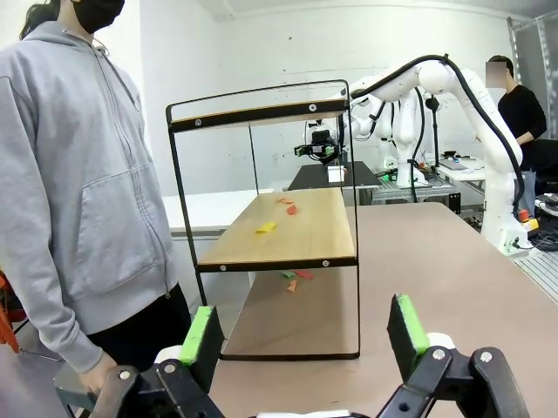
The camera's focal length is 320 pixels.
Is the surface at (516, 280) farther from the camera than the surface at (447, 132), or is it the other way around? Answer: the surface at (447, 132)
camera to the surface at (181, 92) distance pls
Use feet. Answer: roughly 7.8 ft
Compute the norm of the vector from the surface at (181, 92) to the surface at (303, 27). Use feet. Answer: roughly 6.1 ft
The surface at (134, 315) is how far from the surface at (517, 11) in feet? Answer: roughly 16.7 ft
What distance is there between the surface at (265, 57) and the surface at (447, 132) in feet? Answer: roughly 7.8 ft
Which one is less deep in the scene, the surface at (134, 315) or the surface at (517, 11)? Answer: the surface at (134, 315)
